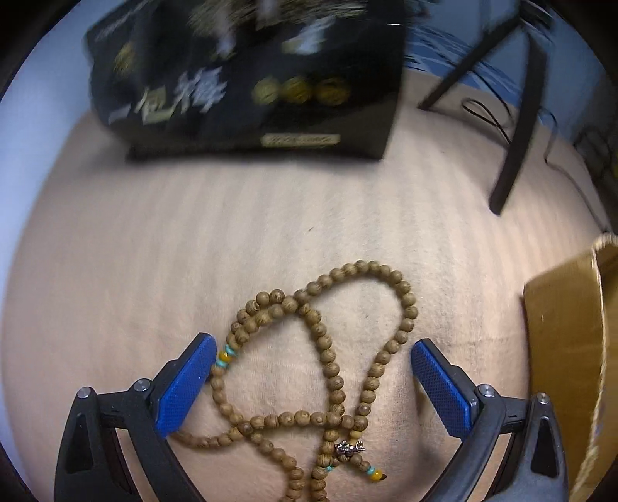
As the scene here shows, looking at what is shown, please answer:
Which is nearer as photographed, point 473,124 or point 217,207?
point 217,207

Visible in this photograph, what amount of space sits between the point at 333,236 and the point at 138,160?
15.5cm

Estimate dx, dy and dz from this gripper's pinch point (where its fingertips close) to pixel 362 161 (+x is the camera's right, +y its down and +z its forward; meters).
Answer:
(0.030, -0.101, 0.002)

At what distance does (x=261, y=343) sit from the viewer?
92mm

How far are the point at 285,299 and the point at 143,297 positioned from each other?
75 mm

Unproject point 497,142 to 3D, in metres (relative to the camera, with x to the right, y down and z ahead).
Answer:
(0.184, -0.124, 0.155)

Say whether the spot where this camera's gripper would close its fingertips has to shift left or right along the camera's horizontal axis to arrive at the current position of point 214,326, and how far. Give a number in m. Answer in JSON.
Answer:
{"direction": "left", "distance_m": 0.043}

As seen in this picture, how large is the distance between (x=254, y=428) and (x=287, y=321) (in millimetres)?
48

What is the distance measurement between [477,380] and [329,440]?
7.4cm

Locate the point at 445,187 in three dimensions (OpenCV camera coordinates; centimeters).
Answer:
(8.4, -5.0, 12.6)

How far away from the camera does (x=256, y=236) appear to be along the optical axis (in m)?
0.111

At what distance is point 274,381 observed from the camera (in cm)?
8.7

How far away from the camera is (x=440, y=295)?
3.93 inches

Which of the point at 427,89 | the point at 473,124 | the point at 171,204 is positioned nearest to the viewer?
the point at 171,204

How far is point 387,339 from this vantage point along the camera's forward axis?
0.305ft

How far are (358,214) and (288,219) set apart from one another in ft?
0.116

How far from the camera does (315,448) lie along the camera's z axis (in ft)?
0.247

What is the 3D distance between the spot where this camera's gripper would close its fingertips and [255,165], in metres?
0.104

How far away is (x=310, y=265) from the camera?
0.106 metres

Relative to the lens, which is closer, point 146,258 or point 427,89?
point 146,258

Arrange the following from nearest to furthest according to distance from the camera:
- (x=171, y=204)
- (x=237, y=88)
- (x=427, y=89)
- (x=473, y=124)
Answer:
(x=237, y=88)
(x=171, y=204)
(x=473, y=124)
(x=427, y=89)

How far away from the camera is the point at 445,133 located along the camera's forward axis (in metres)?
0.151

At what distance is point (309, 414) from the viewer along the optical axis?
81mm

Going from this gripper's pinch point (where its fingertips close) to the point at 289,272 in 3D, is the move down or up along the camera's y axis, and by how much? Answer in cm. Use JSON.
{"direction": "up", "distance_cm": 3.4}

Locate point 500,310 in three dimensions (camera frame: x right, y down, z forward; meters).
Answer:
(0.101, 0.023, 0.096)

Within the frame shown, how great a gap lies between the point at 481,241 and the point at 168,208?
7.26 inches

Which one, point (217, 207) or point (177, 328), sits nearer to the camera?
point (177, 328)
